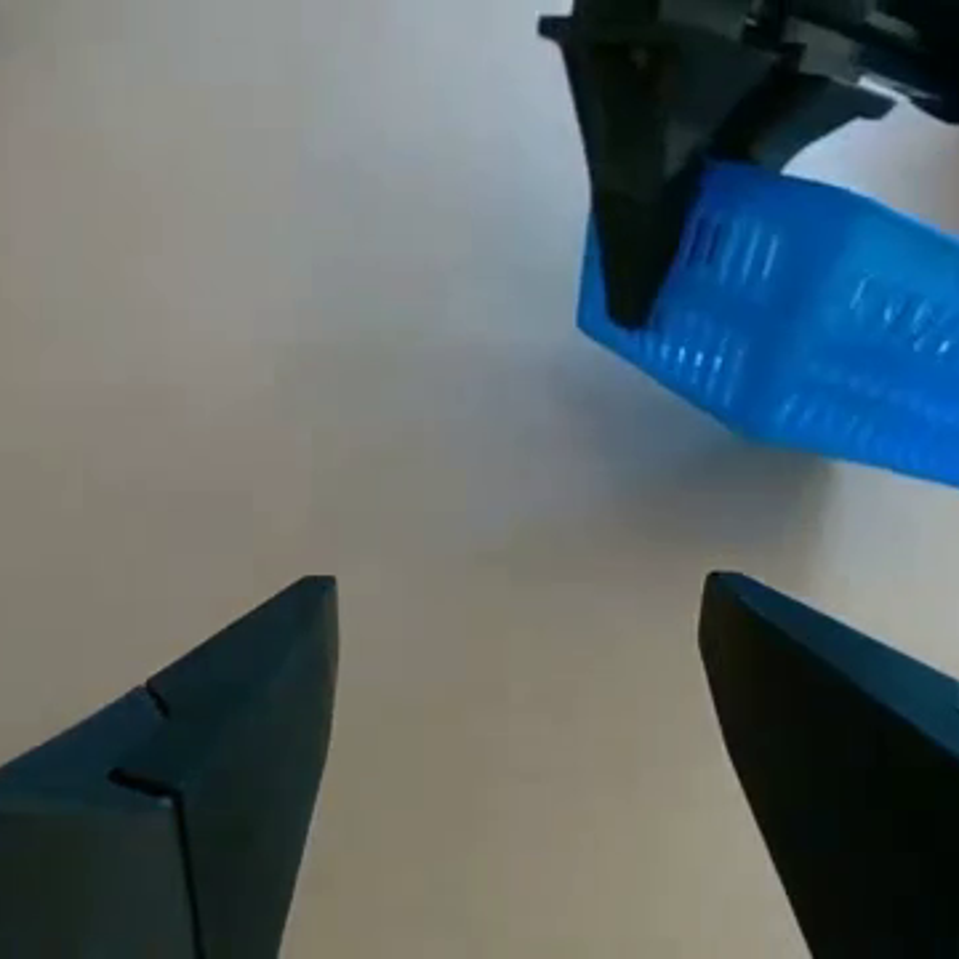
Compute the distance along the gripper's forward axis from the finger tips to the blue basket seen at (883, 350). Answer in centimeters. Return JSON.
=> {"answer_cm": 11.3}
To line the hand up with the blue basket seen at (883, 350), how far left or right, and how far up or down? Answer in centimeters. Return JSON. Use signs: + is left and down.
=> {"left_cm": -9.1, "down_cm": -1.2}
